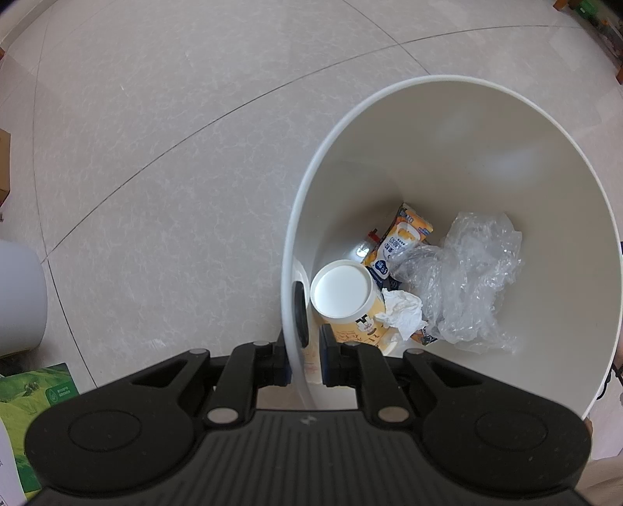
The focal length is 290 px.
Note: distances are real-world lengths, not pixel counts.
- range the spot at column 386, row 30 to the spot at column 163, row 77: 44.5 cm
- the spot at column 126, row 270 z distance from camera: 38.1 cm
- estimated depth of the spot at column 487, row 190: 20.8 cm
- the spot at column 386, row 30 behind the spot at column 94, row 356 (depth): 6.5 cm
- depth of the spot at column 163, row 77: 41.4 cm
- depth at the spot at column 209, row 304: 37.9 cm
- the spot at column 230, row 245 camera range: 38.7 cm
